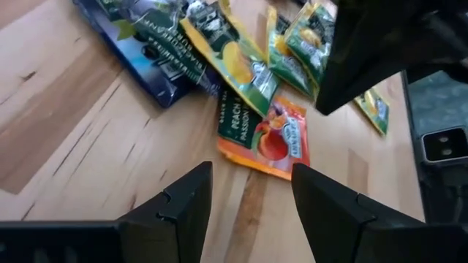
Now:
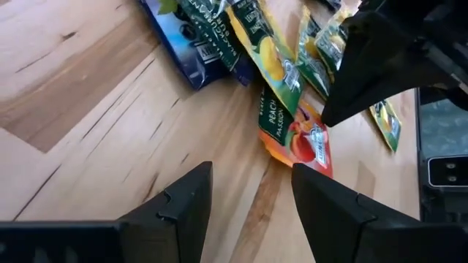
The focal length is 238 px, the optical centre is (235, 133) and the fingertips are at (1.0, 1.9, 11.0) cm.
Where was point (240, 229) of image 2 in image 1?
[229, 236]
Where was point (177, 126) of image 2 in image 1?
[151, 145]
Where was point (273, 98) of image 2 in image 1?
[236, 102]
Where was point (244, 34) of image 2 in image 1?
[204, 43]
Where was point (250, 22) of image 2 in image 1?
[211, 30]
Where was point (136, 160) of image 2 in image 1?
[113, 185]
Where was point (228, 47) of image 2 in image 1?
[192, 61]
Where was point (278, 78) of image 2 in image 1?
[244, 81]
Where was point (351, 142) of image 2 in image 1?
[337, 130]
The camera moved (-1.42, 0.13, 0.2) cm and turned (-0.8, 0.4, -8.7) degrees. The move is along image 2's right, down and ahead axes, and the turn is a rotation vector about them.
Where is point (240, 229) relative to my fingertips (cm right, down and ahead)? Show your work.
Same point in image 1: (229, 236)
Lens distortion: small
With the camera's turn undone = (229, 236) rotated by (0.8, -0.4, 8.7) degrees = (212, 230)
Parallax in x = 212 - 240 = -28 px
Pixels from centre = 212 - 235 = -23 px
Depth = (focal length * move right - pixels from centre * move ahead) / parallax = (238 * (-1.42) - (-23) * 0.2) / (-28) = (-337.96 - (-4.6)) / (-28) = -333.36 / (-28) = 11.9 cm
Right of the camera = (x - centre x) * depth / focal length = (240 - 235) * 11.9 / 238 = 0.2 cm
Down from the camera = (y - centre y) * depth / focal length = (229 - 133) * 11.9 / 238 = 4.8 cm
From the fingertips = (right, down, depth) - fingertips = (0.2, 4.8, 11.9) - (1.0, 1.9, 11.0) = (-0.8, 2.9, 0.9) cm
Between the fingers? no
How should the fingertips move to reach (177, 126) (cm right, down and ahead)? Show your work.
Same point in image 1: (151, 145)
Lens distortion: small
With the camera's turn undone = (151, 145) rotated by (0.8, -0.4, 8.7) degrees = (149, 129)
Parallax in x = 149 - 177 = -28 px
Pixels from centre = 149 - 235 = -86 px
Depth = (focal length * move right - pixels from centre * move ahead) / parallax = (238 * (-1.42) - (-86) * 0.2) / (-28) = (-337.96 - (-17.2)) / (-28) = -320.76 / (-28) = 11.5 cm
Right of the camera = (x - centre x) * depth / focal length = (177 - 235) * 11.5 / 238 = -2.8 cm
Down from the camera = (y - centre y) * depth / focal length = (126 - 133) * 11.5 / 238 = -0.3 cm
From the fingertips = (right, down, depth) - fingertips = (-2.8, -0.3, 11.5) - (1.0, 1.9, 11.0) = (-3.8, -2.2, 0.5) cm
Between the fingers? no
